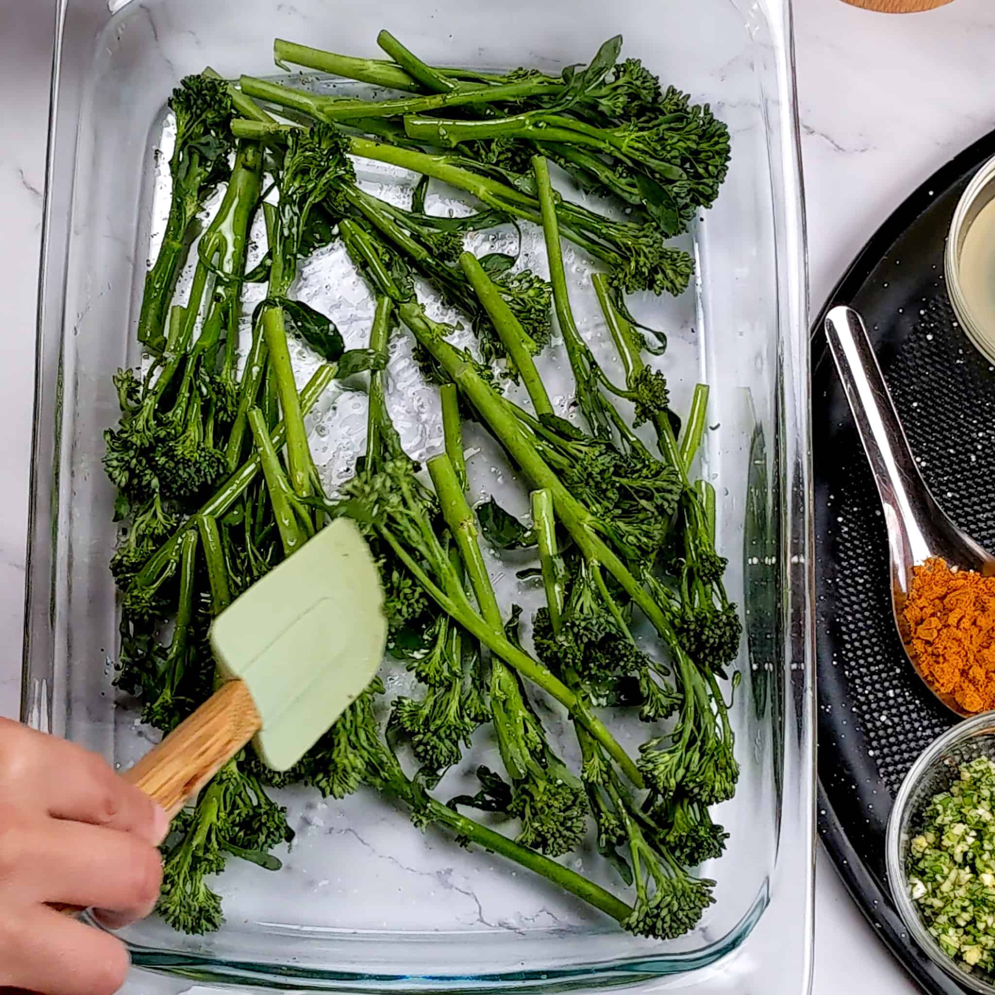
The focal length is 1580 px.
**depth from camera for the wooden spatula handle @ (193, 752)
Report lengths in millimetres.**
~430 mm.

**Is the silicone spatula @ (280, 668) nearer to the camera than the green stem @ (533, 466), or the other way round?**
The silicone spatula.

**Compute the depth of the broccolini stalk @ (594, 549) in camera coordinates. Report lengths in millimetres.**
~518 mm.

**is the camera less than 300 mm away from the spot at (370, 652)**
No.

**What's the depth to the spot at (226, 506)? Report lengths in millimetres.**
~532 mm.

